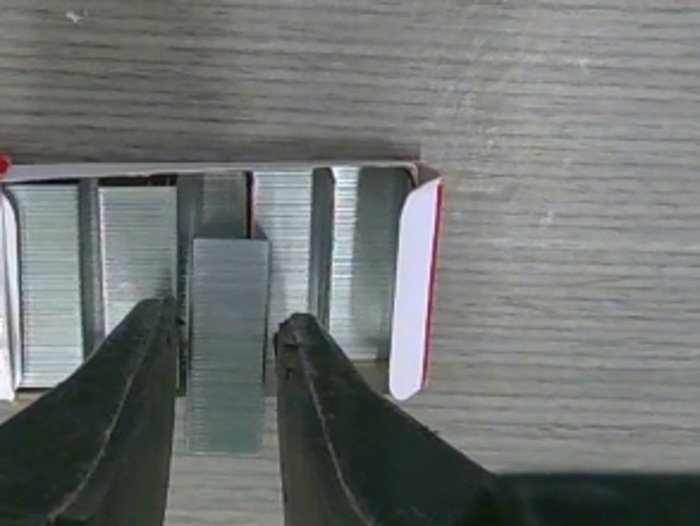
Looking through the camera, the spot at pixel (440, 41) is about 148 millimeters away.
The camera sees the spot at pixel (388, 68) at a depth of 149 millimeters.
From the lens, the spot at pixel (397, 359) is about 161 millimeters away.
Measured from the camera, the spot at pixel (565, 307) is 169 millimeters away.
